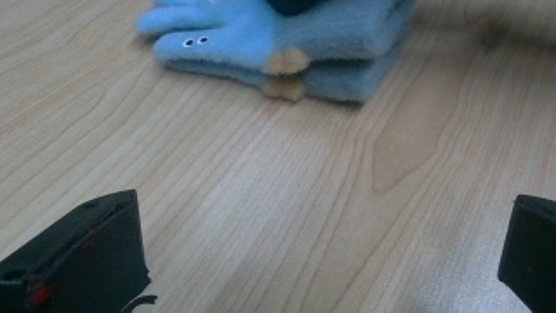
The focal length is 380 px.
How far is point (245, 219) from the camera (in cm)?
13.3
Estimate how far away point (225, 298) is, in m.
0.12
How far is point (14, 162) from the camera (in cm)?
15.0
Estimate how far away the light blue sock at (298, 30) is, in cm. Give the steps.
Real size: about 12.7 cm
Opposite edges: (138, 30), (400, 30)
Size in pixels = 400 - 138 = 262 px
Distance from the camera = focal length * real size / size in pixels = 380 * 12.7 / 262 = 18.4 cm
